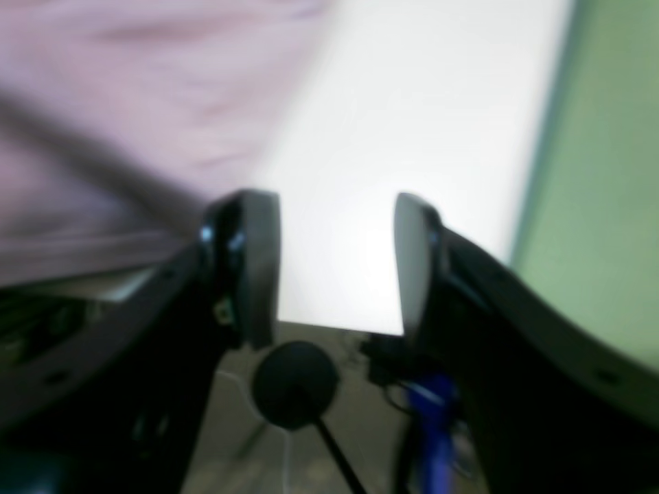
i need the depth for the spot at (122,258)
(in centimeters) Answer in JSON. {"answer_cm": 16.3}
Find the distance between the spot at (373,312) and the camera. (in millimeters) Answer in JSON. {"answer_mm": 202}
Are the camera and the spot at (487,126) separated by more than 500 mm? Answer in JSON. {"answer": false}
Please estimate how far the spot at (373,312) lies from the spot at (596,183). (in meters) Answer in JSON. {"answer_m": 0.182}
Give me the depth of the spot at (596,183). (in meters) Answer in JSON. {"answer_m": 0.250}
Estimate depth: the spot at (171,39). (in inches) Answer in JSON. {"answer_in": 6.5}
